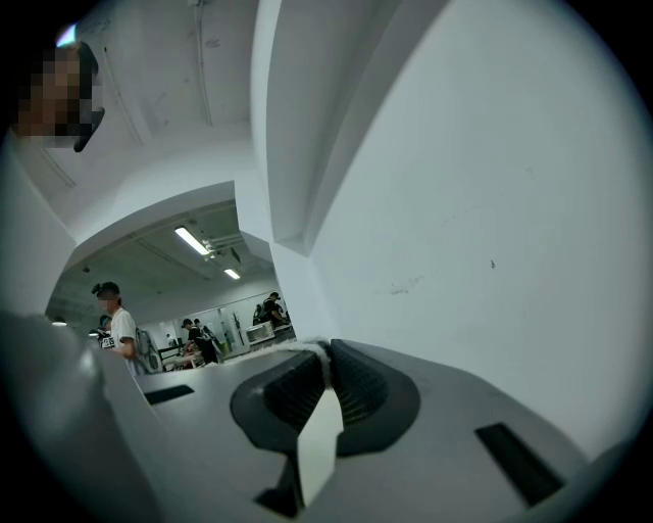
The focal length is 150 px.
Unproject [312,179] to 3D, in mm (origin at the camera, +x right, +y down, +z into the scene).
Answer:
(-51, -311, 536)

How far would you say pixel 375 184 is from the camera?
27.8 centimetres

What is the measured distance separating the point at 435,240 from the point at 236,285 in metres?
6.677

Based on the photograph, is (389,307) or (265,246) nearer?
(389,307)

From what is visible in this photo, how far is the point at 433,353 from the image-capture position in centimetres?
23.6

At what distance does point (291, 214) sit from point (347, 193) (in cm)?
39.1

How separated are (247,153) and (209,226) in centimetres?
254.5

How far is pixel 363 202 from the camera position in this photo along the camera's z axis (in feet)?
1.077

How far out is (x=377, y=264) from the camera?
0.345 meters

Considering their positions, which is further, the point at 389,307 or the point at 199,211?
the point at 199,211

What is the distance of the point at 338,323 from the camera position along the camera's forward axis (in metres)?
0.708

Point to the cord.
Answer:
(325, 365)

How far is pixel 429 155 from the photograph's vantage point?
0.542 feet

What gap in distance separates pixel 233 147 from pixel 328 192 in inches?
57.28

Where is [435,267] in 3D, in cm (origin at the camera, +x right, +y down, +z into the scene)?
(16.8, 0.7, 21.0)

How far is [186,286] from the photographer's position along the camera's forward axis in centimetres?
502.1

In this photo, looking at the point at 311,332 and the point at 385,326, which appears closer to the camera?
the point at 385,326

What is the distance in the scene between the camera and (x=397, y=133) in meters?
0.193
